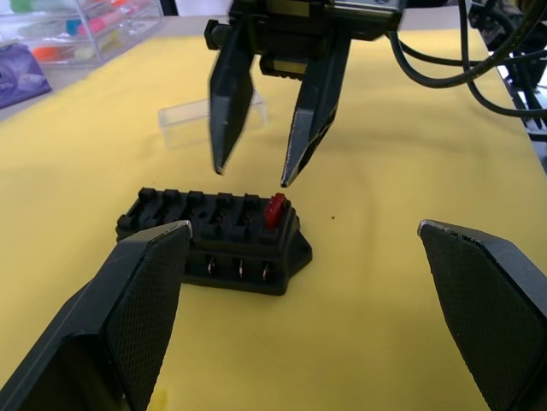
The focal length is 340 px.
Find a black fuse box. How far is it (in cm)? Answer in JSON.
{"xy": [249, 246], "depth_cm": 15.8}
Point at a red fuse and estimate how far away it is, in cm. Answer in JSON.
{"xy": [274, 210], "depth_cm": 16.3}
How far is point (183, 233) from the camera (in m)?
0.096
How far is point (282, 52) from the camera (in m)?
0.174
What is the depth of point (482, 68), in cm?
17.7
